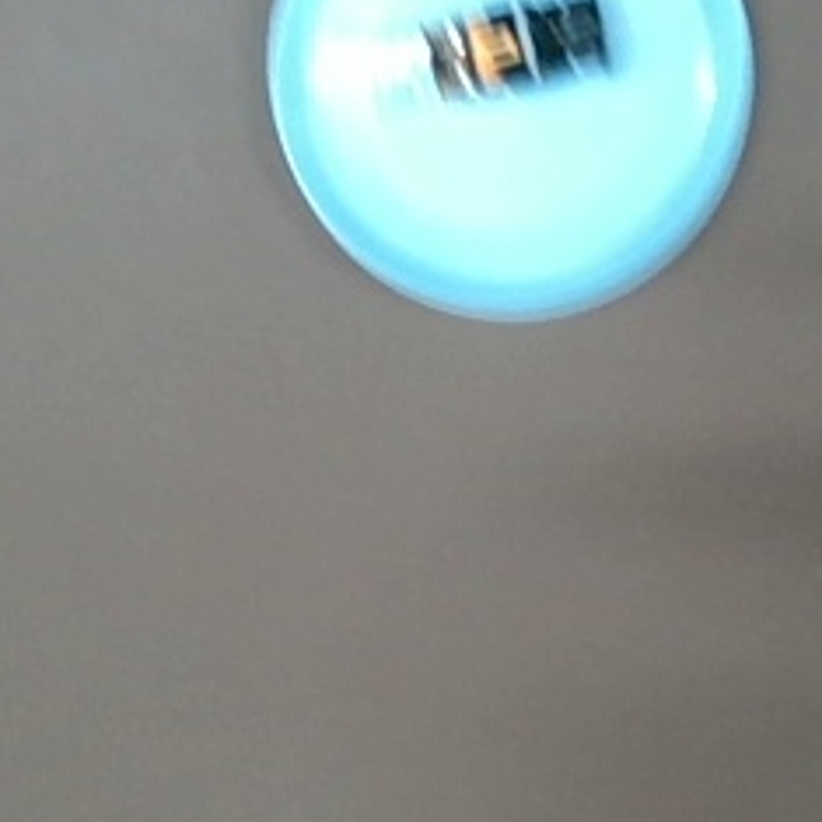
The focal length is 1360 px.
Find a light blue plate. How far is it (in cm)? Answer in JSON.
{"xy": [519, 204], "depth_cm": 54.9}
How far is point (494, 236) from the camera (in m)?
0.551
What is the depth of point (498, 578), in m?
0.584
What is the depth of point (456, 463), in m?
0.576
